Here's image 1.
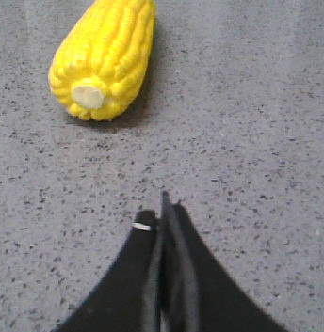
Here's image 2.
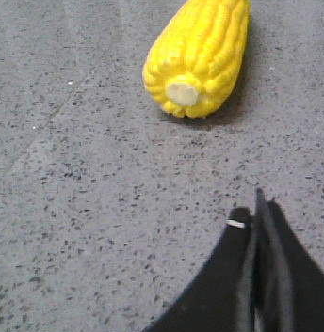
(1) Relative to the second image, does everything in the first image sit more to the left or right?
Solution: Left
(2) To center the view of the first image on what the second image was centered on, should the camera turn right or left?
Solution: Left
